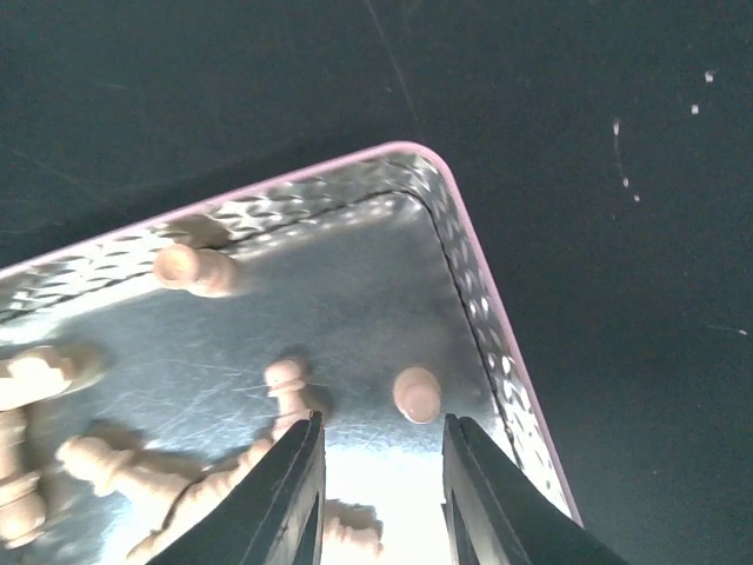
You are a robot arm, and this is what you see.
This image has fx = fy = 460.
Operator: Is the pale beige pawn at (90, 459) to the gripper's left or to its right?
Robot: left
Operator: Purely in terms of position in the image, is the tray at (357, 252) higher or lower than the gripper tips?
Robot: higher
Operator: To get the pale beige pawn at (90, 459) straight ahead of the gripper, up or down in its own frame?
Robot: down
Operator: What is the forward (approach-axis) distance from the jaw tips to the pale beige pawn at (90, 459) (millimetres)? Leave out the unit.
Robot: 34
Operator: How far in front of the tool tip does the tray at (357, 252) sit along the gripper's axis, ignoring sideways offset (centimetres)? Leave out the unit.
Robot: 8
